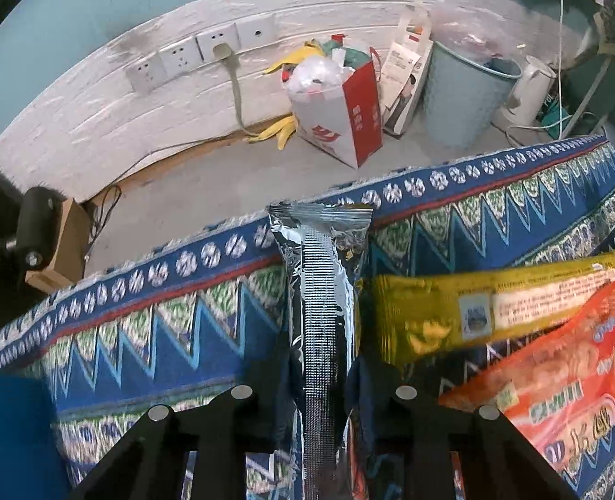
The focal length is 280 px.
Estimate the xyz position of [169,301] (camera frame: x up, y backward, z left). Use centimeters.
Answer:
(-2.5, -12.7, 7.0)

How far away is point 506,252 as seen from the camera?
14.0 centimetres

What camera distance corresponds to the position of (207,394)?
0.117 meters

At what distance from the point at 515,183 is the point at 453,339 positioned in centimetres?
12.3

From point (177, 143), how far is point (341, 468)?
773 millimetres

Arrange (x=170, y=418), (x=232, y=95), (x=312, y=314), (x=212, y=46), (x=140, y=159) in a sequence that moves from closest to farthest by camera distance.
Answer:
(x=170, y=418) < (x=312, y=314) < (x=212, y=46) < (x=232, y=95) < (x=140, y=159)

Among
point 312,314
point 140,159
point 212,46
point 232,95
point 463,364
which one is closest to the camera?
point 312,314

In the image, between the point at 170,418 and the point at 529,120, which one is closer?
the point at 170,418

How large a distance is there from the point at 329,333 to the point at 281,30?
2.100 ft

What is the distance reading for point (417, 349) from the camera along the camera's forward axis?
105 millimetres

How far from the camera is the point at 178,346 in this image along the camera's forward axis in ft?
0.402

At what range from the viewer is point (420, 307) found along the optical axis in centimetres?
10.8

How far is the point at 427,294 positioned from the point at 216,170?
0.675 meters

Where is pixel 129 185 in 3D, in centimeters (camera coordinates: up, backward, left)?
(19.6, -68.3, 52.5)

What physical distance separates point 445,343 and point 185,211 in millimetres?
660

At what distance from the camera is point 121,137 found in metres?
0.553

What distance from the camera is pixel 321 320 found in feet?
0.325

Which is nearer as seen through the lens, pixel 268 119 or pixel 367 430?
pixel 367 430

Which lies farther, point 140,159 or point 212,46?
point 140,159

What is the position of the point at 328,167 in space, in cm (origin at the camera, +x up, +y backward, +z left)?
(20.2, -65.6, -5.0)

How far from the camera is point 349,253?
0.106 metres

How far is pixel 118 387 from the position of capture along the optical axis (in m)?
0.111

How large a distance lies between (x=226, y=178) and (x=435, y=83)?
0.573 meters
